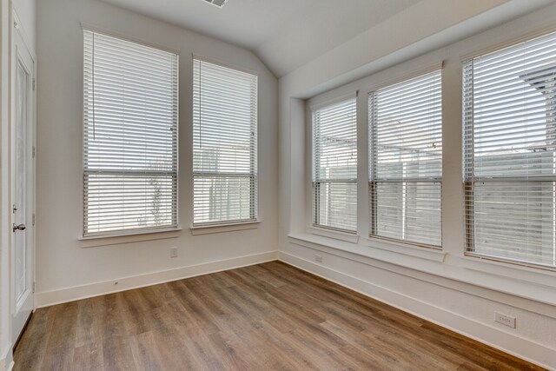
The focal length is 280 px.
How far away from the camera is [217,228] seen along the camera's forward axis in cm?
414

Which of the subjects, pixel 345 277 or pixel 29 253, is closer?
pixel 29 253

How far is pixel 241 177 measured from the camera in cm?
439

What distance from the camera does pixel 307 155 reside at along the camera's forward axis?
457 centimetres

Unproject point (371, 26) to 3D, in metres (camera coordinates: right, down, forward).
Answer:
(1.03, -1.75, 3.12)

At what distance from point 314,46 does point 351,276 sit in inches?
119

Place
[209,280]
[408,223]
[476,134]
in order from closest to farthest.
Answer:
[476,134] < [408,223] < [209,280]

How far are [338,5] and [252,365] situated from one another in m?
3.54

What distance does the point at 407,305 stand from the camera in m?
2.87

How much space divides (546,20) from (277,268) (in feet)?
12.8

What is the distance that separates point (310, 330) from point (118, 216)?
254 cm

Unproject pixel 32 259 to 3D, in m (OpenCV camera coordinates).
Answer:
(-2.46, 0.74, 2.84)

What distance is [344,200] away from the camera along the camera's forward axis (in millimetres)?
3953

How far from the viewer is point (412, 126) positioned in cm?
311

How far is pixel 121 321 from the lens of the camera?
268cm

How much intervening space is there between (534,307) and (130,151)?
13.6 ft

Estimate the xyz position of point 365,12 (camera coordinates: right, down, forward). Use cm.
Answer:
(93, -184, 301)

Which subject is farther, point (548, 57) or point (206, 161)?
point (206, 161)

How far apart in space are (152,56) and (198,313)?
123 inches

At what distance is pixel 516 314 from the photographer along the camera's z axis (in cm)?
216

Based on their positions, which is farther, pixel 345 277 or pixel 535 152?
pixel 345 277

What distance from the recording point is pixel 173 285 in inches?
141

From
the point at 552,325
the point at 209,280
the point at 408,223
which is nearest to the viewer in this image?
the point at 552,325
